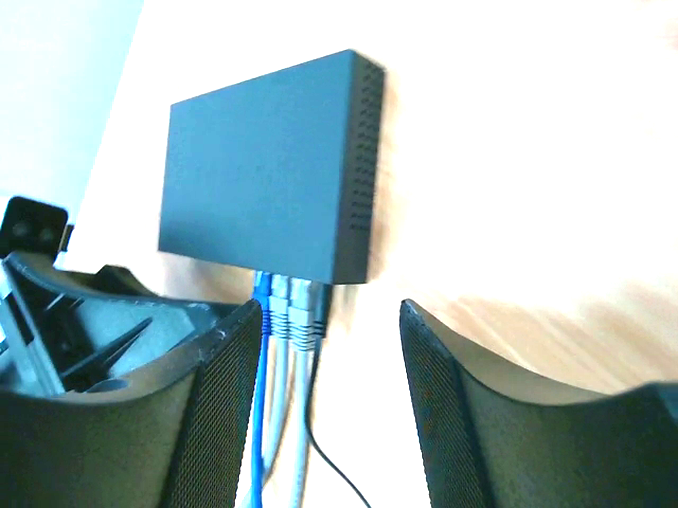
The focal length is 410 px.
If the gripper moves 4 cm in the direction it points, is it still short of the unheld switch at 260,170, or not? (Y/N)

Y.

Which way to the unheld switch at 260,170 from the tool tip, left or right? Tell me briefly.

Relative to the end effector, the unheld switch at 260,170 falls on the left.

